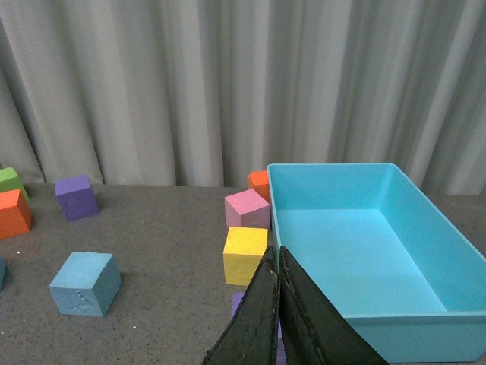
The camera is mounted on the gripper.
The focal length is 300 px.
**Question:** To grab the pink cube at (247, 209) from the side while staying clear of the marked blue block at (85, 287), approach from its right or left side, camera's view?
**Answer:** right

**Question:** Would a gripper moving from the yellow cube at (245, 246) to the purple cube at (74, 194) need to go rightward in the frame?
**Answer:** no

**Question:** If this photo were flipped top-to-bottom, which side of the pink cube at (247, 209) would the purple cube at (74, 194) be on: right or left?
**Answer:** left

